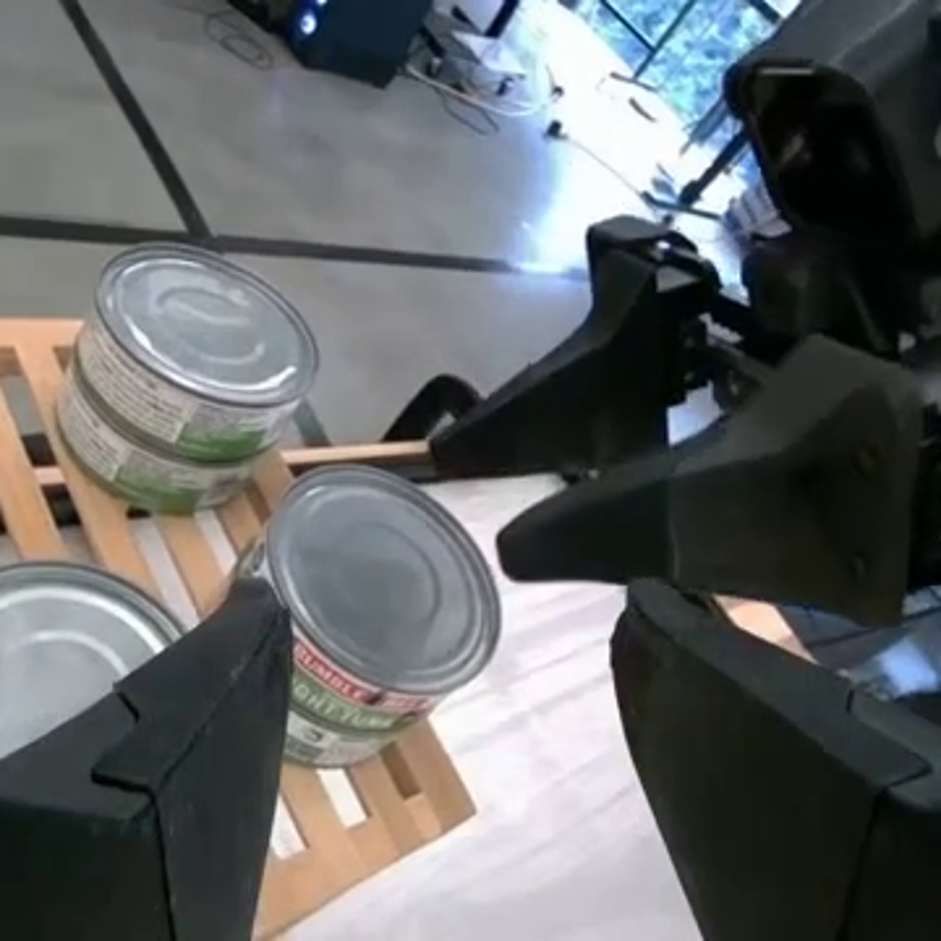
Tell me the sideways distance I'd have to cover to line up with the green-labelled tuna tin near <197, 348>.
left 7.5cm
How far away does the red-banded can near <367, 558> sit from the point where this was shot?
about 28.1cm
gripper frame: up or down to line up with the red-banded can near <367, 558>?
down
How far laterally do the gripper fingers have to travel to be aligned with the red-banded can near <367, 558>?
left 1.2cm
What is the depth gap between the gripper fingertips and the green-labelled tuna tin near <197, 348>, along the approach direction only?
about 21.2cm
